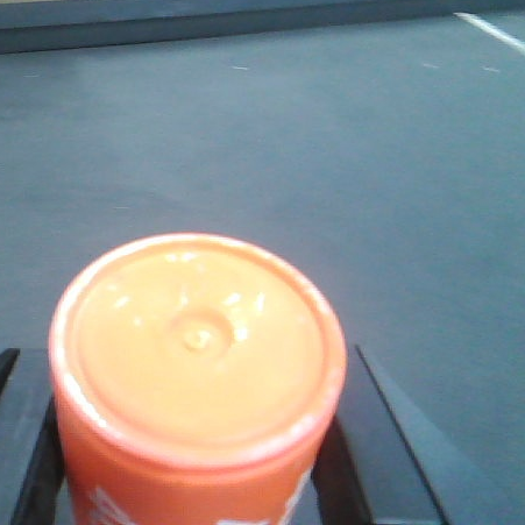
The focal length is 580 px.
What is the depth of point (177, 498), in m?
0.08
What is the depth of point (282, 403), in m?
0.09
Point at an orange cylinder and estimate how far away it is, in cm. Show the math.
Location: (197, 353)
Edges: (52, 379), (343, 379)
Size in the image = 343 - 52 = 291 px
Actual size ≈ 4.6 cm
Distance from the camera = focal length * actual size / size in the image = 580 * 4.6 / 291 = 9.2 cm
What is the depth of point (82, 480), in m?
0.10
